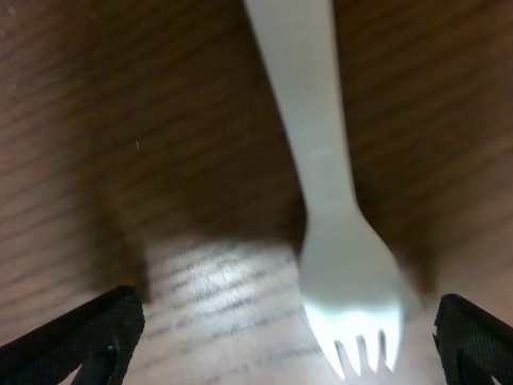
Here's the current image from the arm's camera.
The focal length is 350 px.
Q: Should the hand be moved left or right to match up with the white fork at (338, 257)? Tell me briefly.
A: It's right for the white fork at (338, 257).
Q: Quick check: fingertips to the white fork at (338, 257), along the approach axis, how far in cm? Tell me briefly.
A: 0.6 cm ahead.
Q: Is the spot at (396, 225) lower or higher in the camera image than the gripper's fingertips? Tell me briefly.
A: In the camera image, the spot at (396, 225) appears higher than the gripper's fingertips.
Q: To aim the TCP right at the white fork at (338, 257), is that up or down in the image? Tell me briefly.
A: Up in the wrist-cam view.
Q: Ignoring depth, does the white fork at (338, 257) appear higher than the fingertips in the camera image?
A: Yes.
